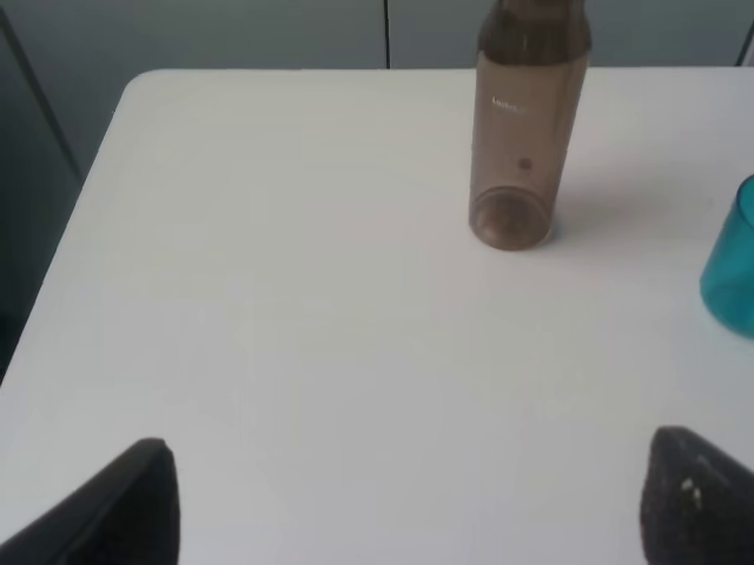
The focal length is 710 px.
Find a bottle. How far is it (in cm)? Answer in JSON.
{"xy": [527, 123], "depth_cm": 43.5}
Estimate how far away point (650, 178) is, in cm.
57.0
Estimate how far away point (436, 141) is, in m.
0.600
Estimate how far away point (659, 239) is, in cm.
52.9
